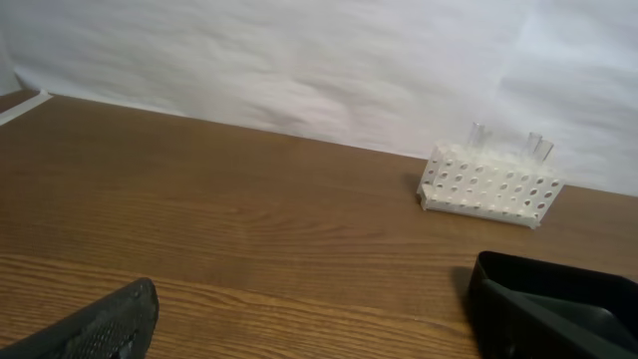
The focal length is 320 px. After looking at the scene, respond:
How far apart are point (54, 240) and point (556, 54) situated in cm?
76.0

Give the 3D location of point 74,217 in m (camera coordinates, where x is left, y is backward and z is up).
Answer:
(0.261, -0.352, -0.041)

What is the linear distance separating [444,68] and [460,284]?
38.2cm

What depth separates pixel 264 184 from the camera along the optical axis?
474mm

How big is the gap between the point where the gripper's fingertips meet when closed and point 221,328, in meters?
0.21

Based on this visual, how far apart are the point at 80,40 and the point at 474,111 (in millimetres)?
739

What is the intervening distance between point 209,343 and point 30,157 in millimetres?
390

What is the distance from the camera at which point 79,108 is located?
0.60m

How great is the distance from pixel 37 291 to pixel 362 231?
1.087 ft

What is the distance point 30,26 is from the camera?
583 mm

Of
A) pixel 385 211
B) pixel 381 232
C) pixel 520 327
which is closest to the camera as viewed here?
pixel 520 327

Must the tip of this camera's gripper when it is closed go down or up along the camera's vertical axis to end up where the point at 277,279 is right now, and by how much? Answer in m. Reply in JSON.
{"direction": "down", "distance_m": 0.064}

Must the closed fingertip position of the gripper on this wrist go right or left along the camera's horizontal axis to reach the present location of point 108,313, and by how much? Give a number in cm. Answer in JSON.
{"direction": "left", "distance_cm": 5.0}

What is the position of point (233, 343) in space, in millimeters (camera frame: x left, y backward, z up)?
(63, -259, -132)

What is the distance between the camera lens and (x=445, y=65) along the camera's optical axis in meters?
0.56

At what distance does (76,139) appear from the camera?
19.59 inches

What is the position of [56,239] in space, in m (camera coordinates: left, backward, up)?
(0.257, -0.321, -0.060)

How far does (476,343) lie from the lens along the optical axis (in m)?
0.30

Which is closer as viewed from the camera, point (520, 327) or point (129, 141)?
point (520, 327)

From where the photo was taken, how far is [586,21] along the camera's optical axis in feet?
1.70

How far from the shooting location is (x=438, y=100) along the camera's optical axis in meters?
0.59

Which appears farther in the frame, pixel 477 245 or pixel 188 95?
pixel 188 95

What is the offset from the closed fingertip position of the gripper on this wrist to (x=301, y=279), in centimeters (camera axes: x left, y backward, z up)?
(1.1, -23.3, -6.6)

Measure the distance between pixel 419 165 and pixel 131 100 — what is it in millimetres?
579

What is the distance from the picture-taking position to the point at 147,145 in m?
0.52

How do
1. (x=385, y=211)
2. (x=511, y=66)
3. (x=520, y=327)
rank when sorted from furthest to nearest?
(x=511, y=66) > (x=385, y=211) > (x=520, y=327)

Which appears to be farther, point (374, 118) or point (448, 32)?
point (374, 118)
